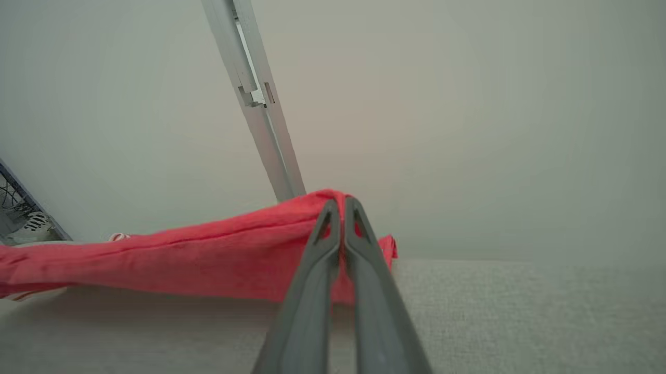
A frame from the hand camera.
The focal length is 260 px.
Q: distance camera the spot at (220, 306)
I need it in centimetres.
A: 22.5 cm
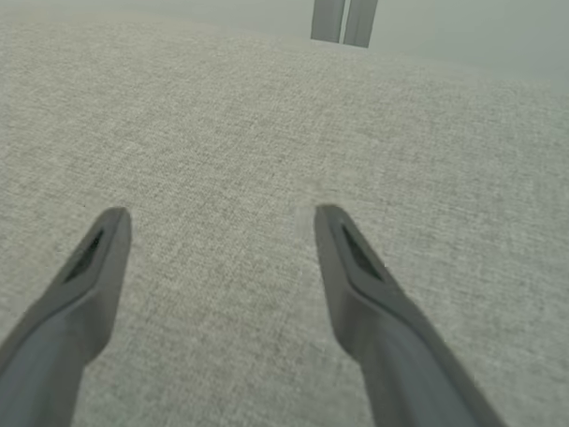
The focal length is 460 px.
Q: distance camera the spot at (308, 274)
I need it in centimetres.
A: 13.6 cm
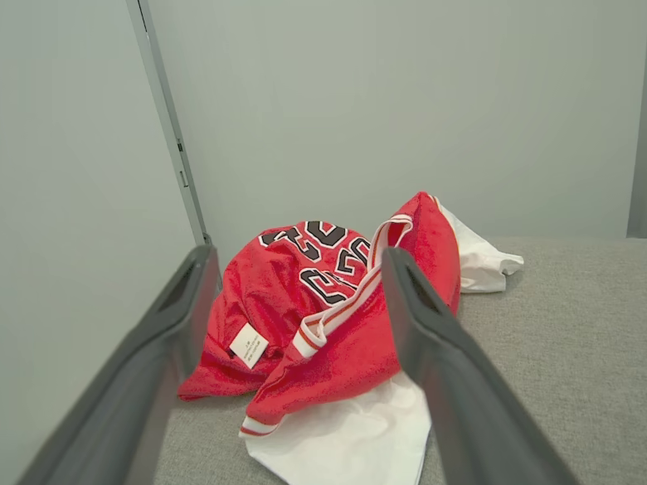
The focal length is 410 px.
Q: distance camera the spot at (226, 177)
I need it in centimetres.
A: 105.2 cm
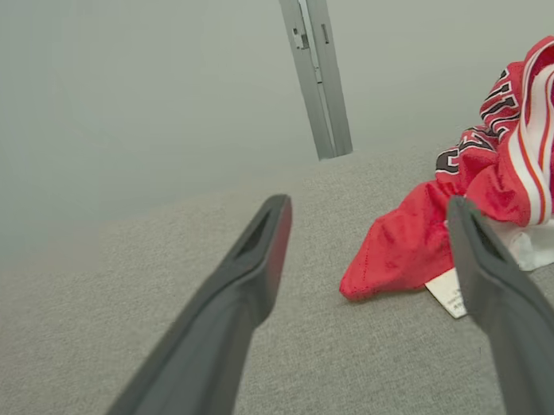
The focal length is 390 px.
Q: distance camera the spot at (380, 264)
I need it in centimetres.
A: 26.1 cm
